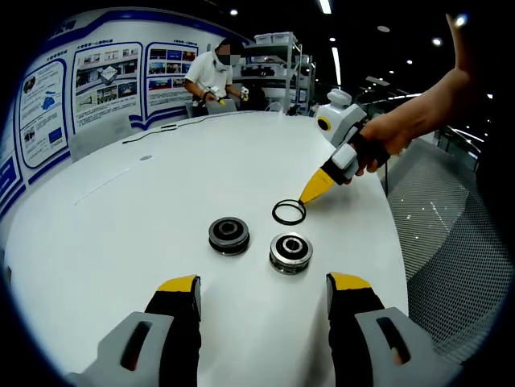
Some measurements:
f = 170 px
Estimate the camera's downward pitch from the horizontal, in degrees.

32 degrees.

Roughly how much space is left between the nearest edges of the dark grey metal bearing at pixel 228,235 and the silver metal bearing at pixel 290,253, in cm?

2.3 cm.

